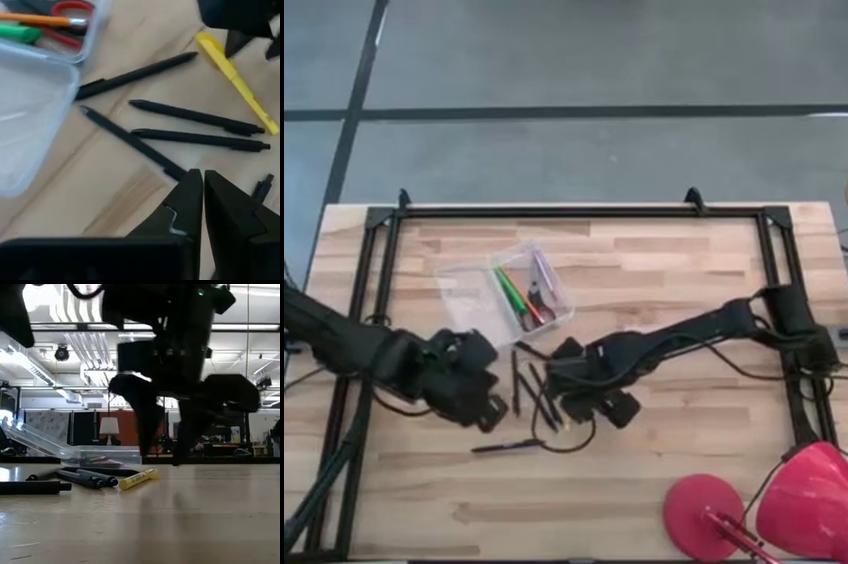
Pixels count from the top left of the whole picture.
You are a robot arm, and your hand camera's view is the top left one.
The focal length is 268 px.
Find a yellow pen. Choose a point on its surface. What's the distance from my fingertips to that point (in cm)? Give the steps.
Where the fingertips would meet: at (203, 181), depth ≈ 11.0 cm
Yellow pen: at (237, 82), depth ≈ 32.4 cm
Ahead = object depth − fingertip depth = 32.4 − 11.0 = 21.4 cm
Right of the fingertips ≈ 6.2 cm
Down from the fingertips ≈ -8.3 cm
Total distance = √(ahead² + right² + down²) = √(21.4² + 6.2² + (-8.3)²) = 23.8 cm
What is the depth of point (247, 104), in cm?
33.5
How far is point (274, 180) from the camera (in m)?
0.312
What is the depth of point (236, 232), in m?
0.064
